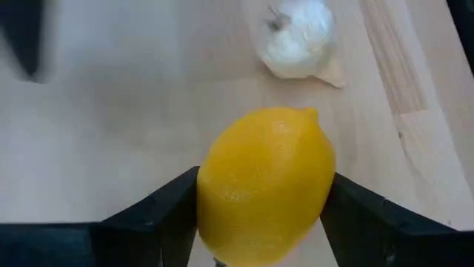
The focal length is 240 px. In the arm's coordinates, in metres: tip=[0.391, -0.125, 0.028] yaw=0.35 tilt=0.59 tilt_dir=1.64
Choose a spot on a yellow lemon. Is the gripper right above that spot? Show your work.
Yellow lemon: pixel (263, 186)
Going straight down, the gripper lands at: (261, 177)
Gap right in the image ≈ -0.008 m
Gap up in the image ≈ -0.005 m
Image right, in the arm's axes = (cos(yaw), sin(yaw)) = (cos(0.35), sin(0.35)) = (0.939, 0.343)
Image up, in the arm's axes = (-sin(yaw), cos(yaw)) = (-0.343, 0.939)
Move = gap right · image right + gap up · image up = -0.008 · (0.939, 0.343) + (-0.005) · (-0.343, 0.939) = (-0.006, -0.007) m
Goal = tip + move = (0.391, -0.125) + (-0.006, -0.007) = (0.385, -0.132) m
Distance to move = √((-0.006)² + (-0.007)²) = 0.009 m
Lined up (within 0.02 m)? 0.009 < 0.02, so yes
